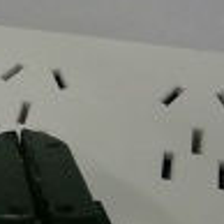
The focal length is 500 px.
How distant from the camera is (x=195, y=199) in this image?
4.76 inches

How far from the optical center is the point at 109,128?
13.2cm

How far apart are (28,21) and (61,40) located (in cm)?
4.7

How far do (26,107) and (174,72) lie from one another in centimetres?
4.2

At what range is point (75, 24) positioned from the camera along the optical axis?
0.195 meters

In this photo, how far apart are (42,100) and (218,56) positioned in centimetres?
5.1

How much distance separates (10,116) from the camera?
131 mm

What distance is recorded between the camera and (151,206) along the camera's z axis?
0.118m

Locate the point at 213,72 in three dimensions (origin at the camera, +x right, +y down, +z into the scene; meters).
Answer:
(0.026, -0.010, 0.148)

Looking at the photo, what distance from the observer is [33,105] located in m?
0.134

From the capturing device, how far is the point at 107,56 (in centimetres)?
14.9

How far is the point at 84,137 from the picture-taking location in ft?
0.423

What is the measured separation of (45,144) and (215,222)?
0.044 m

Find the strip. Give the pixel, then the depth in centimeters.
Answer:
(204,165), 12.8 centimeters

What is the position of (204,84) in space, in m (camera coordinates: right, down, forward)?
(0.023, -0.007, 0.145)
